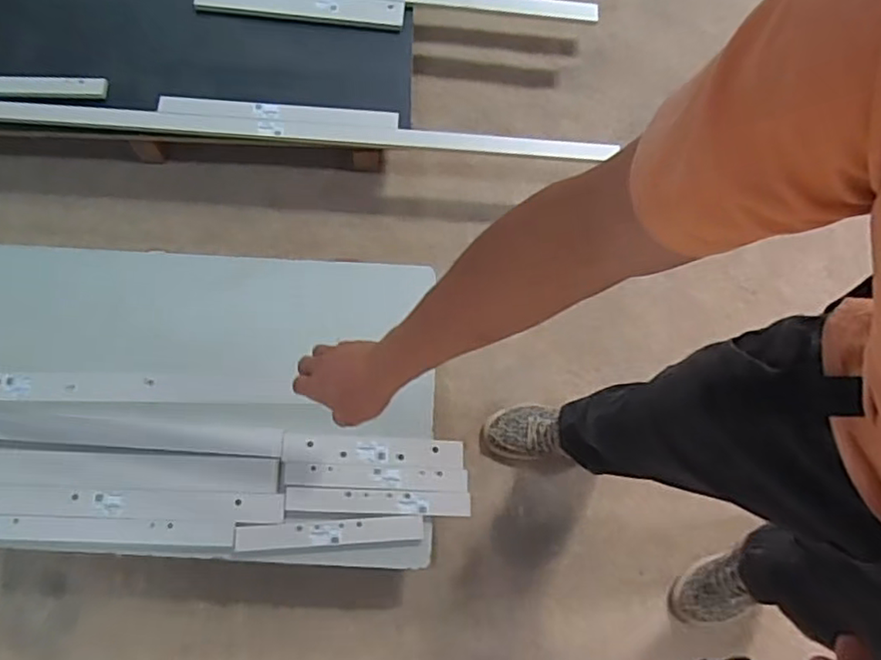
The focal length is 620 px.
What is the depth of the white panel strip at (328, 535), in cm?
113.6
